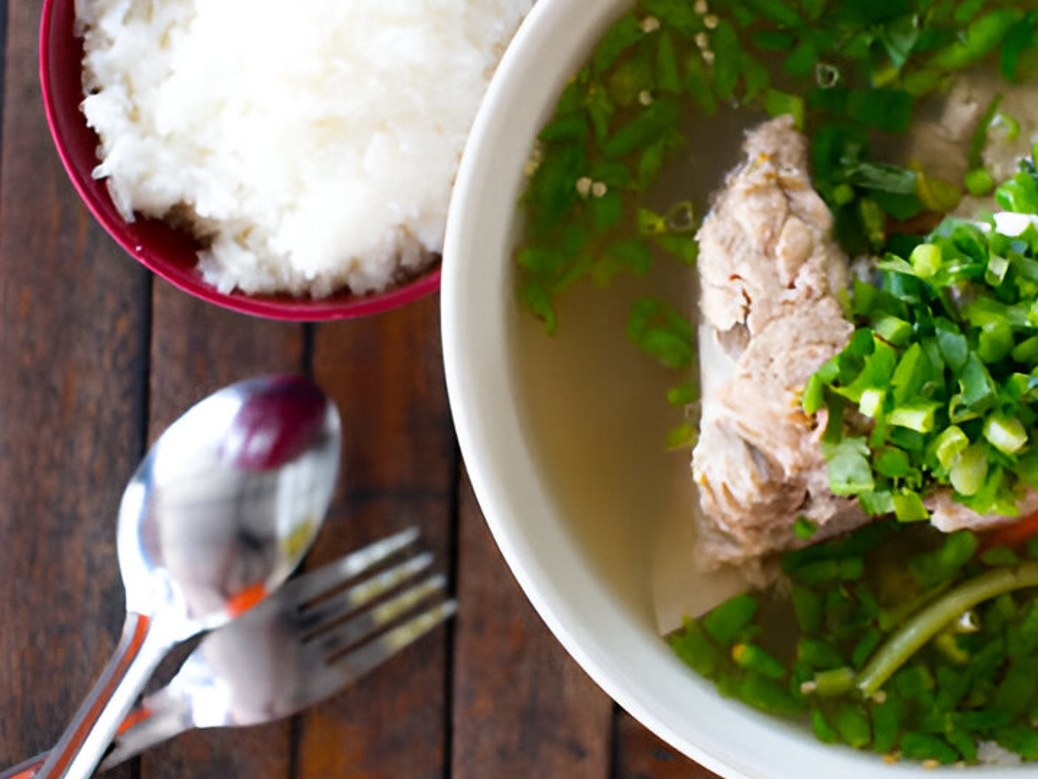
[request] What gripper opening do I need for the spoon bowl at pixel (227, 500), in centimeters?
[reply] About 4.0 cm, judging by the image.
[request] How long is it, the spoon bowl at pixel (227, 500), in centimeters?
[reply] I'd put the spoon bowl at pixel (227, 500) at 6.1 cm.
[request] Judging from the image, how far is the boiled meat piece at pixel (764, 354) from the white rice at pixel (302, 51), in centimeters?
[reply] Somewhere around 11.7 cm.
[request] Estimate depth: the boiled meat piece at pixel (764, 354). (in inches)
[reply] Estimated at 15.7 in.
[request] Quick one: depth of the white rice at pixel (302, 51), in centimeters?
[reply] Its depth is about 42.3 cm.
